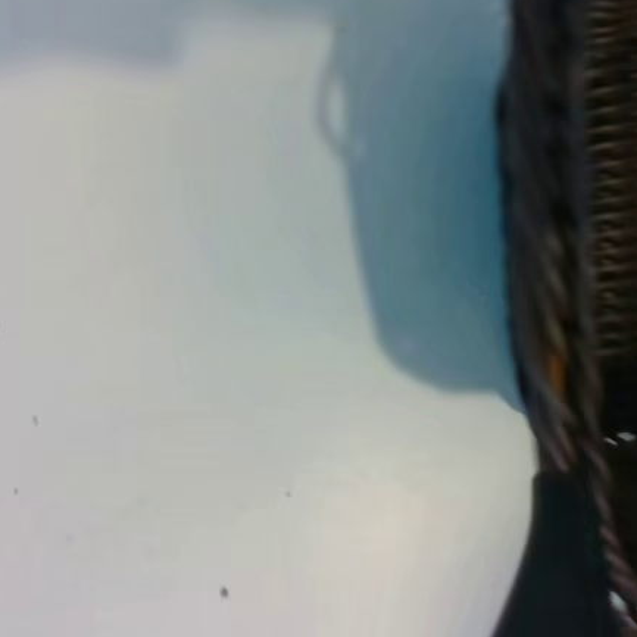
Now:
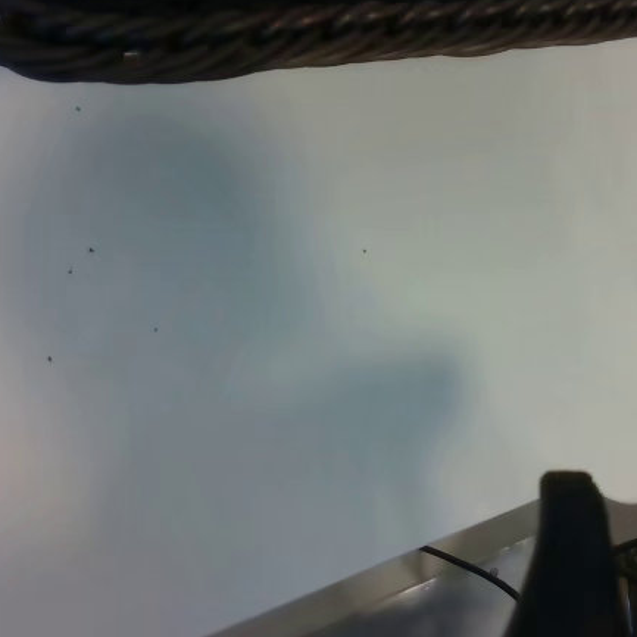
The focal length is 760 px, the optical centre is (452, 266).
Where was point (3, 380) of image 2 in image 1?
out of view
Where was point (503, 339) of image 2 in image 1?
out of view
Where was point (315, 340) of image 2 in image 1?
out of view
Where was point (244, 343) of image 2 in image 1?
out of view
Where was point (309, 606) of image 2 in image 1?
out of view
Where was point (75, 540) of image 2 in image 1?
out of view
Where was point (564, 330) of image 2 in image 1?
out of view
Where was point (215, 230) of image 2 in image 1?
out of view
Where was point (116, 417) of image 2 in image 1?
out of view
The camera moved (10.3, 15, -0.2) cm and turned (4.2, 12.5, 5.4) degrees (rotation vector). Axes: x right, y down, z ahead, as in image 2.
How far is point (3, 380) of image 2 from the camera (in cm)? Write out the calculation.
Same point in image 1: out of view, so can't triangulate
Estimated depth ~ 20.2 cm
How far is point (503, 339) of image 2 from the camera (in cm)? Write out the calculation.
Same point in image 1: out of view, so can't triangulate
Estimated depth ~ 28.5 cm
